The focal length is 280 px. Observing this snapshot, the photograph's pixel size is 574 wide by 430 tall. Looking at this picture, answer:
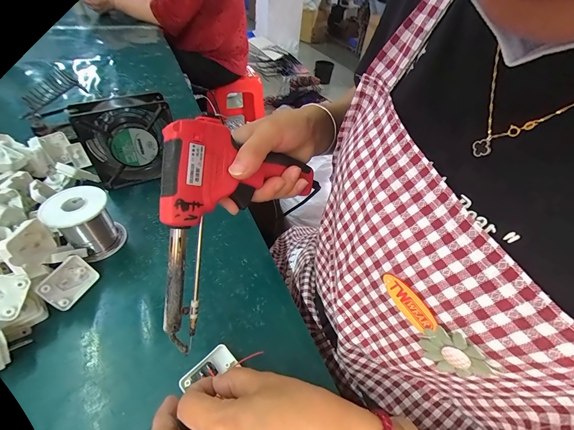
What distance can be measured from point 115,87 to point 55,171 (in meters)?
0.36

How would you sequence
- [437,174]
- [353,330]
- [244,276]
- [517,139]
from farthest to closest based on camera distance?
[244,276]
[353,330]
[437,174]
[517,139]

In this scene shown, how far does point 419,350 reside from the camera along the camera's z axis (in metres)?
0.18

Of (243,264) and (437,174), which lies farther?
(243,264)

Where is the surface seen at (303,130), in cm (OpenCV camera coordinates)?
(1.6, -8.1, 26.7)

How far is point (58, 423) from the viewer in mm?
226

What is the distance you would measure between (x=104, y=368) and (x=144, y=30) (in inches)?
46.59

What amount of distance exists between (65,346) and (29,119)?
0.52 meters

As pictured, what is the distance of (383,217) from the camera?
18.9 centimetres

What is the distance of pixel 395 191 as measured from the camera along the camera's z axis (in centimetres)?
18.4

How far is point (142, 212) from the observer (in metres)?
0.40

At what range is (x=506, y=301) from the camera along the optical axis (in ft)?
0.45

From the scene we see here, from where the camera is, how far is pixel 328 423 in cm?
17.4

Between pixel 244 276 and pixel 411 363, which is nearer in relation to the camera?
pixel 411 363

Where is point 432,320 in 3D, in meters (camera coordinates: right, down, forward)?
(0.087, 0.063, 0.165)

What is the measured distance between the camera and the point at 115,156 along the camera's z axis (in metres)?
0.40

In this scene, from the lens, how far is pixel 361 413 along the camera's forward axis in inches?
7.18

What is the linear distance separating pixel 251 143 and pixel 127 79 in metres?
0.65

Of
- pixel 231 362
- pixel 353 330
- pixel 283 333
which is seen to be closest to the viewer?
pixel 353 330

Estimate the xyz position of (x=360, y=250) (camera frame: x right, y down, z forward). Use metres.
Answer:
(0.055, 0.026, 0.206)

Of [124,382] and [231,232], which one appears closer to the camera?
[124,382]

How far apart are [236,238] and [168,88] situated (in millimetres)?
535

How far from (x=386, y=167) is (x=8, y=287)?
34.5cm
